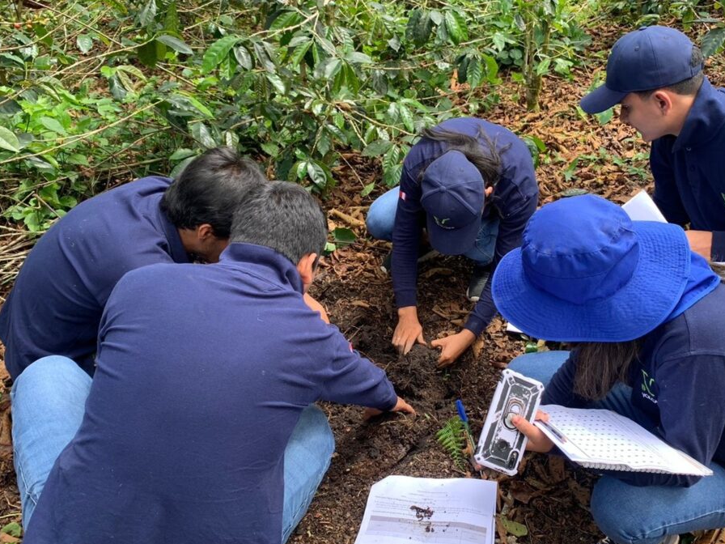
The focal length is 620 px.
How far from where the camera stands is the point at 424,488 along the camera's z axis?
7.61ft

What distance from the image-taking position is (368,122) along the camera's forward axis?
3.63 meters

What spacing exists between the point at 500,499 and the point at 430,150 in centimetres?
150

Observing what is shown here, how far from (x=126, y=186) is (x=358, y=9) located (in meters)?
2.04

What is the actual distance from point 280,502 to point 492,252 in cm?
179

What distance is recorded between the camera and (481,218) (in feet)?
8.60

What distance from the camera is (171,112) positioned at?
11.1 ft

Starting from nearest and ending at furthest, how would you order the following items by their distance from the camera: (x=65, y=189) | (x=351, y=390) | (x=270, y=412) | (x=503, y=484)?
(x=270, y=412) → (x=351, y=390) → (x=503, y=484) → (x=65, y=189)

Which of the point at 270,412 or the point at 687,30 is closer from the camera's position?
the point at 270,412

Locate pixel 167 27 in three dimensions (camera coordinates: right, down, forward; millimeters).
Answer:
(-954, -1206, 3110)

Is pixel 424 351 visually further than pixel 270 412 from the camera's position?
Yes

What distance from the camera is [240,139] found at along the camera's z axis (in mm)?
3930

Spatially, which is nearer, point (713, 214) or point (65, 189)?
point (713, 214)

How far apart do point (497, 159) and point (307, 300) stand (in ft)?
3.38

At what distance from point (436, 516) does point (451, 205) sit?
1182 millimetres

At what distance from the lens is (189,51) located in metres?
2.96

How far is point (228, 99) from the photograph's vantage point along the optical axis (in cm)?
403

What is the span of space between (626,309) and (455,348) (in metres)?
1.30

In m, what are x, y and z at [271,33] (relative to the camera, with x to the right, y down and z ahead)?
(-0.44, -1.17, 3.07)

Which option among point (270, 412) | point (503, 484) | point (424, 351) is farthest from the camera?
point (424, 351)

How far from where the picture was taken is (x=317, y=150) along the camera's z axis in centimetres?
387

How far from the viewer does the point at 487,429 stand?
2.04 m

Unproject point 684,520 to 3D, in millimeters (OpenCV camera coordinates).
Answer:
(977, 754, 1807)
